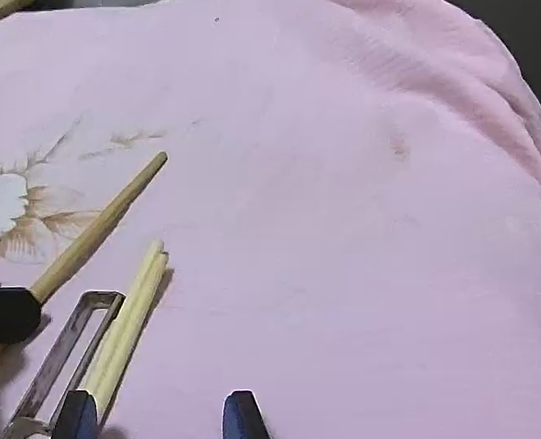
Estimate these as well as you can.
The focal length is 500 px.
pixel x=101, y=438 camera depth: 0.12 m
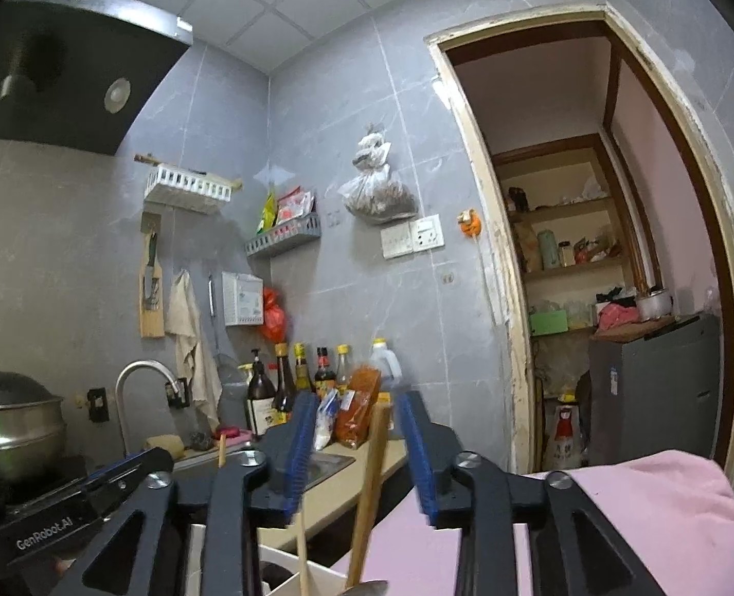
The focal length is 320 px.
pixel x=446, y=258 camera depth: 0.78 m
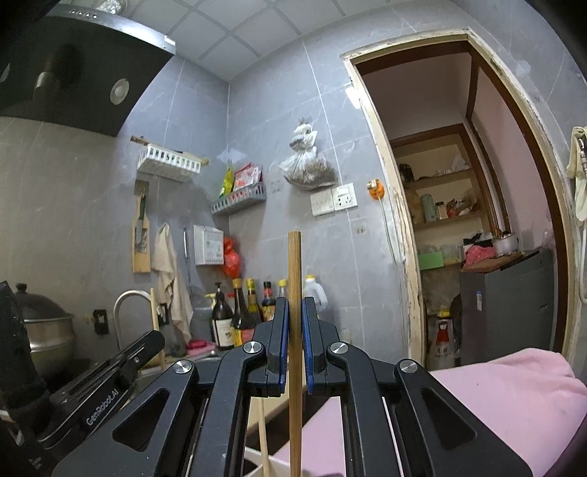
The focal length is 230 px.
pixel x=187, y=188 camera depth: 0.90 m
